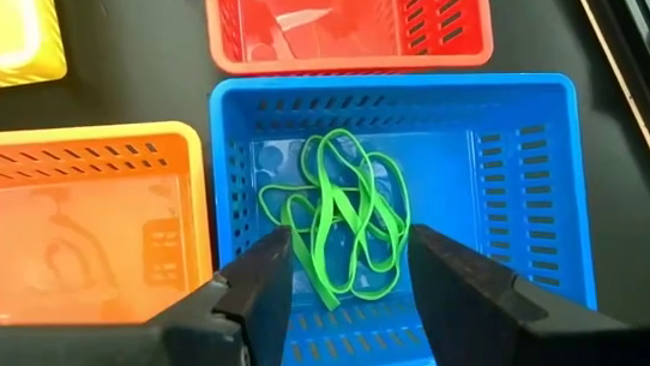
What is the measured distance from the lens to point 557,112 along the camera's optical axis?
176 millimetres

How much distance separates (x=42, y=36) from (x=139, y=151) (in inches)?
1.92

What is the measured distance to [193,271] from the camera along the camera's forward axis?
180 millimetres

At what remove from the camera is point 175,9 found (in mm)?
191

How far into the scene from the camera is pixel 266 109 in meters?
0.161

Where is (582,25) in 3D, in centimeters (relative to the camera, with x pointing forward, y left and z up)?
(24.5, -15.9, 9.7)

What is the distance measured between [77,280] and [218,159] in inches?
3.91

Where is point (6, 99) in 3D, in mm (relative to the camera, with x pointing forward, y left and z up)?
(173, 147, 39)

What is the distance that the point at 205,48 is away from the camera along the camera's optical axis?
0.193 m

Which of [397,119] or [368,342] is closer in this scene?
[368,342]

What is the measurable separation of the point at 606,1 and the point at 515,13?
57 mm

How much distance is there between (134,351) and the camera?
0.111ft

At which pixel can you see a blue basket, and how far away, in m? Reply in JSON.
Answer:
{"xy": [537, 205], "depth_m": 0.189}

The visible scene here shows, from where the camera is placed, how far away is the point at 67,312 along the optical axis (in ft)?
0.560

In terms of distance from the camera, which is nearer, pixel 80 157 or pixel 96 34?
pixel 80 157

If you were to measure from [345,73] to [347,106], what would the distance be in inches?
0.77

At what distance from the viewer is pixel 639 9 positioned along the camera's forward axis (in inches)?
9.25

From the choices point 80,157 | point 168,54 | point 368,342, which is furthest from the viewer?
point 168,54
